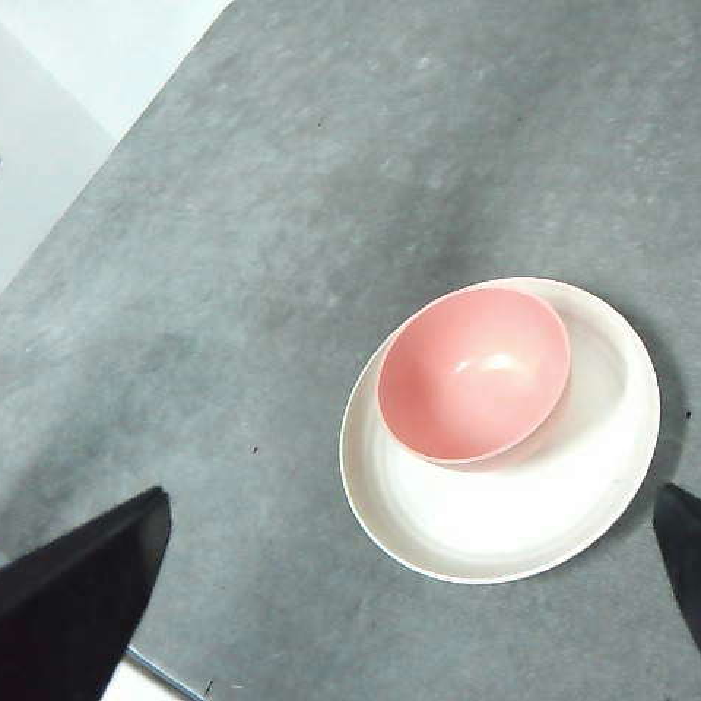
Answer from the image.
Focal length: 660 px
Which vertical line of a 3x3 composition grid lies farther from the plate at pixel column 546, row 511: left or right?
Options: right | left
left
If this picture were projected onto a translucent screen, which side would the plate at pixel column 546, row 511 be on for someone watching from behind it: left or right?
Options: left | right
left
